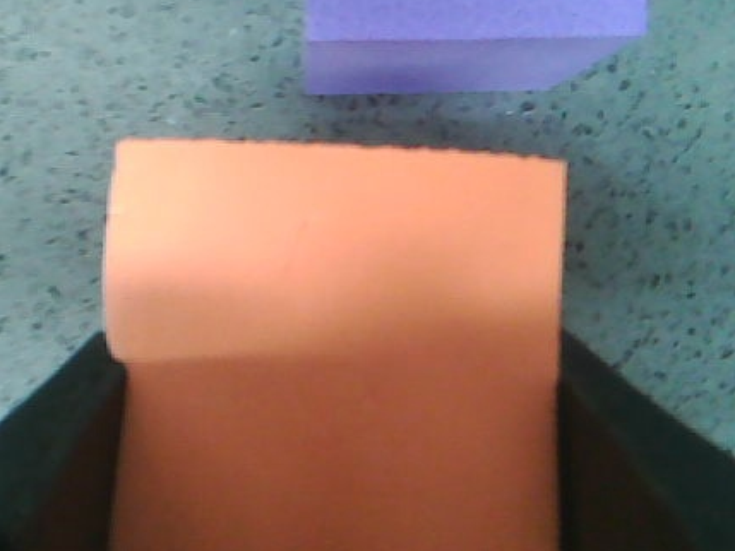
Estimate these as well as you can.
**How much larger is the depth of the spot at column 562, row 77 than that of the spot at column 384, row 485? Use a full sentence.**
The extra depth of the spot at column 562, row 77 over the spot at column 384, row 485 is 0.083m.

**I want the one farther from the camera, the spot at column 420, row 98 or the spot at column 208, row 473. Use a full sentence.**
Comparing the spot at column 420, row 98 with the spot at column 208, row 473, the object at greater depth is the spot at column 420, row 98.

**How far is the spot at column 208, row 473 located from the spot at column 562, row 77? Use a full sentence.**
The vector from the spot at column 208, row 473 to the spot at column 562, row 77 has a length of 0.125m.

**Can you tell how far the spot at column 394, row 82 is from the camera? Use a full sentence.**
In this image, the depth of the spot at column 394, row 82 is roughly 0.188m.

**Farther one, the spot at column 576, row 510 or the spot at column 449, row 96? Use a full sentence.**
When the spot at column 576, row 510 and the spot at column 449, row 96 are compared by camera distance, the farther is the spot at column 449, row 96.

